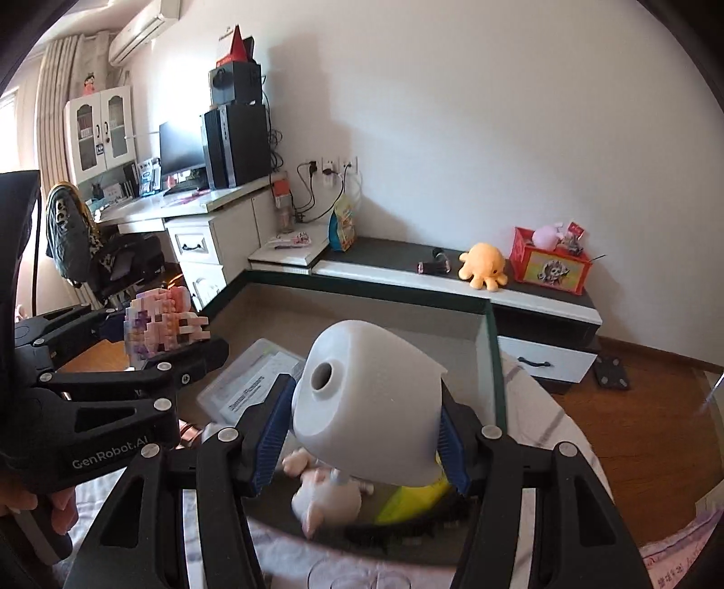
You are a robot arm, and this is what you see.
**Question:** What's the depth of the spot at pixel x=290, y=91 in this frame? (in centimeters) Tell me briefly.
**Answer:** That's 97.2 cm.

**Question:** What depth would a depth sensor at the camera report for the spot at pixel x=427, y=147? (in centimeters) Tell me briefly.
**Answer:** 98.0 cm.

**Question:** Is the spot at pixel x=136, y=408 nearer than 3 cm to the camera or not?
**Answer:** No.

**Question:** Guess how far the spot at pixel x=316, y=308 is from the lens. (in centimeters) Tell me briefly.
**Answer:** It's roughly 31.4 cm from the lens.

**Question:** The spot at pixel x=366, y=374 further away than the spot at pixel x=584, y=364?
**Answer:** No.

